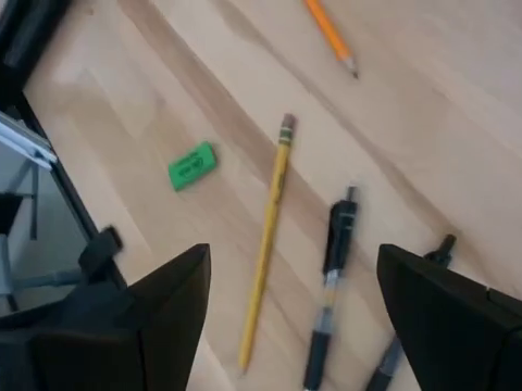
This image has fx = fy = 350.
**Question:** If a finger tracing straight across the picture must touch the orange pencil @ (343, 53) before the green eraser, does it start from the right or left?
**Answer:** right

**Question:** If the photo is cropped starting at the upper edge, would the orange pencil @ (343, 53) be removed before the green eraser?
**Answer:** yes

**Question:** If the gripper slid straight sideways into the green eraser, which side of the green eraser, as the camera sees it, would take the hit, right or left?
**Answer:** right

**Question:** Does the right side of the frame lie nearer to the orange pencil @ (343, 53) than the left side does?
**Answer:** yes

